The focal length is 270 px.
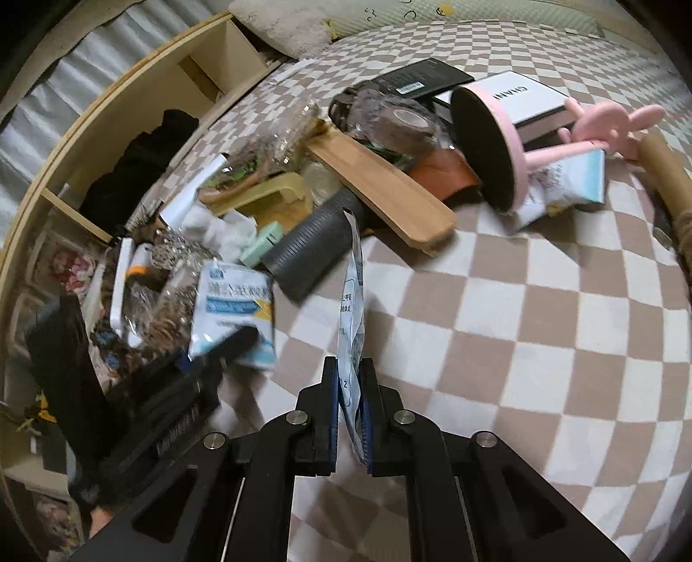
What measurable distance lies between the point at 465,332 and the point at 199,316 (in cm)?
18.2

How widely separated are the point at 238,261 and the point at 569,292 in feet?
0.852

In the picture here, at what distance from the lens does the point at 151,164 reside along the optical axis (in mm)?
422

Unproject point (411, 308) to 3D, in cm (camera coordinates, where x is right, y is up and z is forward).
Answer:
(4.1, -0.7, 17.1)

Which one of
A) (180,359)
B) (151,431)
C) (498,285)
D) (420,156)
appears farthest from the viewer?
(420,156)

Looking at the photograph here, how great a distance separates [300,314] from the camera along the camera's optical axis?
8.26 inches

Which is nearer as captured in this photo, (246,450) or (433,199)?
(246,450)

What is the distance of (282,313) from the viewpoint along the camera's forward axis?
219 millimetres

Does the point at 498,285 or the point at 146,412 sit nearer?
the point at 146,412

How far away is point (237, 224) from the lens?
227 mm

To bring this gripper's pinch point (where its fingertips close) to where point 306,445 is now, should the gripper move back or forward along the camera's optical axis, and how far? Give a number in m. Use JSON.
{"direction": "back", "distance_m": 0.059}

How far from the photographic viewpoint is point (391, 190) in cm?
17.9

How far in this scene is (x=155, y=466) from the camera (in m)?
0.083

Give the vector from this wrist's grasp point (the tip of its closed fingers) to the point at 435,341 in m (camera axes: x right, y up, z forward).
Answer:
(0.051, 0.010, 0.024)

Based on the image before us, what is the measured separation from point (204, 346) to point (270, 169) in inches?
6.72

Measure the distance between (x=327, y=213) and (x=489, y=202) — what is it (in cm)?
12.6

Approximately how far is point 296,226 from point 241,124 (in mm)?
431

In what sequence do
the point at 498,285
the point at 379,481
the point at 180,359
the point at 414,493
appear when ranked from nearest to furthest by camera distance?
the point at 414,493, the point at 379,481, the point at 498,285, the point at 180,359

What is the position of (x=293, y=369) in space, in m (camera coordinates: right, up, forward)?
(-0.040, -0.052, 0.187)

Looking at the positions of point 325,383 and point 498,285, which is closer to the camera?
point 325,383

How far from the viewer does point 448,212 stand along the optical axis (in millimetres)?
165

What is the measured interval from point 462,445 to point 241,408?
0.575 feet

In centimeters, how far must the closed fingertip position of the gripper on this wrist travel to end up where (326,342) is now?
6.0

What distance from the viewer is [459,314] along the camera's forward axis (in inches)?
6.06

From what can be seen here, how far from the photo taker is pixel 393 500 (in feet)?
0.386

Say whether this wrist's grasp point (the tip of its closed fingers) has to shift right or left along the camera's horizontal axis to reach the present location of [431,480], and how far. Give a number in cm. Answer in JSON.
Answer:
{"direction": "right", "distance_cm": 1.9}

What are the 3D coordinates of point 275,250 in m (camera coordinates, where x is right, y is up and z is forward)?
(-0.055, 0.036, 0.196)
